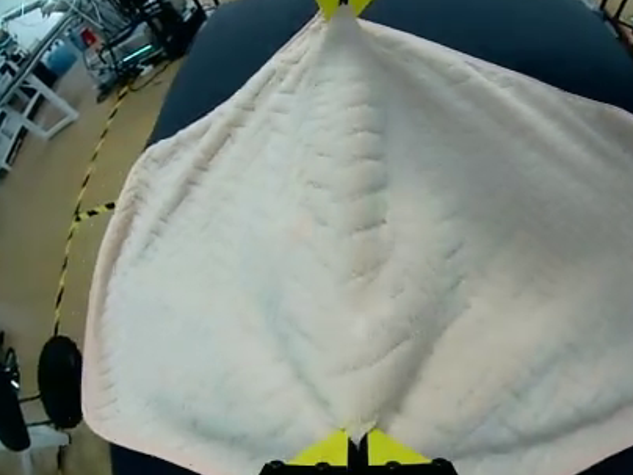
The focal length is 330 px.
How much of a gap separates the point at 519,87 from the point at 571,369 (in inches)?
8.17

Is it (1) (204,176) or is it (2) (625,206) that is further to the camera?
(1) (204,176)

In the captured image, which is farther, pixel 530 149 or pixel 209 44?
pixel 209 44

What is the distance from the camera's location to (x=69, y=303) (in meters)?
1.291

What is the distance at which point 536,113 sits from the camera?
0.655 ft

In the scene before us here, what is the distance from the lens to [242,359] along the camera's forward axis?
0.190 meters

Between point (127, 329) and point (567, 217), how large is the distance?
341 millimetres

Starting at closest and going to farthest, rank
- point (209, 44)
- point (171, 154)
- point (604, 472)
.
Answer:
1. point (604, 472)
2. point (171, 154)
3. point (209, 44)

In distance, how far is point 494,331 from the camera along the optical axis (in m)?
0.160

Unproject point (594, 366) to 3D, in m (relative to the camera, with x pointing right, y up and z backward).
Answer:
(0.160, -0.066, -0.131)

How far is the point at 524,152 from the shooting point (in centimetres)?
19.2

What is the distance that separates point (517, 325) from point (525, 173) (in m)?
0.104

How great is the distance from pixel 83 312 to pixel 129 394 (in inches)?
55.06

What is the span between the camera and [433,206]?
19.2cm

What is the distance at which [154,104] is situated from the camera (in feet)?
5.323

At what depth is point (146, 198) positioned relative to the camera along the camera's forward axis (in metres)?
0.283

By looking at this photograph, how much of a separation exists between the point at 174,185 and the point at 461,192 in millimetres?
226

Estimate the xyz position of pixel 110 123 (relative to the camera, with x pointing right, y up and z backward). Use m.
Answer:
(-1.294, 0.780, -1.719)

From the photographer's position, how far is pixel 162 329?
0.737 feet

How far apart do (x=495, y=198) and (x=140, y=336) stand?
0.912 ft

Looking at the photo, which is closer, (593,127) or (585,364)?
(585,364)

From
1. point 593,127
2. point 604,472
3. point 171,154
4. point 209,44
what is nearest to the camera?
point 604,472

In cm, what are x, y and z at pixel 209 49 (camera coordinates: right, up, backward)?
(-16.2, 28.4, -41.8)
